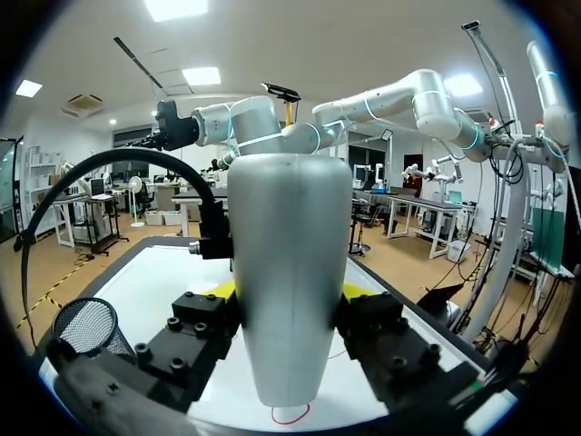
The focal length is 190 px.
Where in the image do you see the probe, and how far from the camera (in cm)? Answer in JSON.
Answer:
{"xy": [288, 300], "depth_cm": 7.2}

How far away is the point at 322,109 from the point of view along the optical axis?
0.62 metres

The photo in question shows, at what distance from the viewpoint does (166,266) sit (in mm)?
371

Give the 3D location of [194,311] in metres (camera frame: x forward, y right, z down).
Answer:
(0.065, -0.040, 0.041)

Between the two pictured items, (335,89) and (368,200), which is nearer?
(335,89)

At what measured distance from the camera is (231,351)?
7.27 inches

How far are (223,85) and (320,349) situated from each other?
12.646 ft

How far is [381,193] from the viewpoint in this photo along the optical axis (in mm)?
3700

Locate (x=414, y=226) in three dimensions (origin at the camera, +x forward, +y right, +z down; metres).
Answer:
(3.717, 2.837, 0.330)

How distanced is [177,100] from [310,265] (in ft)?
14.25

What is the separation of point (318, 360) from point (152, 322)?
26.4 centimetres

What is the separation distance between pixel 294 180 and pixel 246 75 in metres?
3.42

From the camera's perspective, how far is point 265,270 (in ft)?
0.24

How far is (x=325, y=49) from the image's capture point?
175.8cm

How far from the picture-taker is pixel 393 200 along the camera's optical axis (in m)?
3.00

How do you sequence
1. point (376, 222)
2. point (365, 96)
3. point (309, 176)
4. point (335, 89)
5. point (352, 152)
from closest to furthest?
point (309, 176) < point (365, 96) < point (335, 89) < point (376, 222) < point (352, 152)

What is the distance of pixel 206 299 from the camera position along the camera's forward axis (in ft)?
0.25

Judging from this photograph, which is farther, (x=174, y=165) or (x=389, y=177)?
(x=389, y=177)
